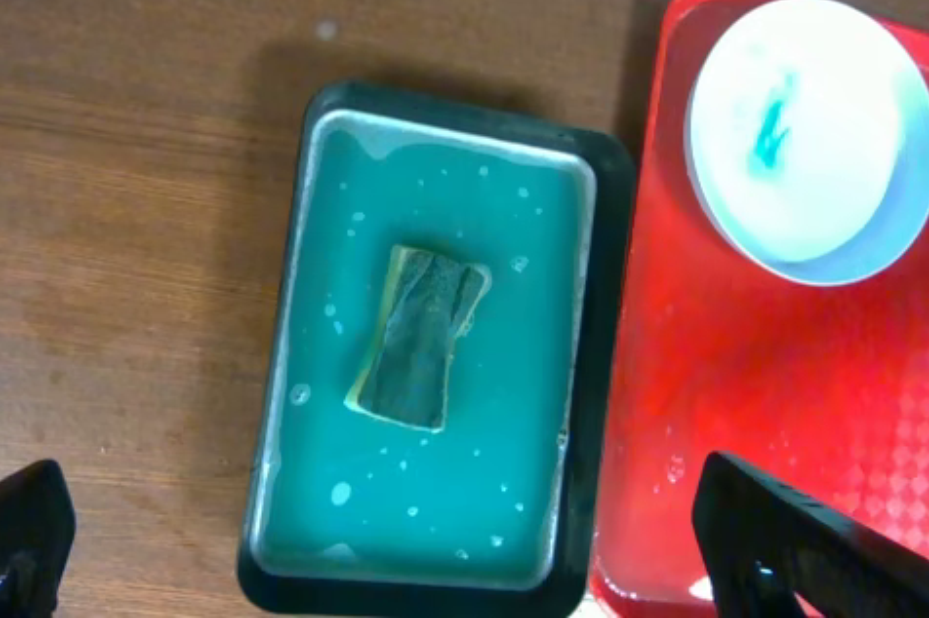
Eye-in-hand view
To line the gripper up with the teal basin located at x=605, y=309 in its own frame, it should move 0.126 m to the right and 0.112 m down.
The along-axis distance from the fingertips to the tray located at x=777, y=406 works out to 0.258 m.
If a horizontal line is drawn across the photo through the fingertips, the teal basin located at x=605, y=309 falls above it.
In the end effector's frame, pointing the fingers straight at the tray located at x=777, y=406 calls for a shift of 0.252 m to the right and 0.188 m down.
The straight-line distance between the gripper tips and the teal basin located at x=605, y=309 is 0.303 m.
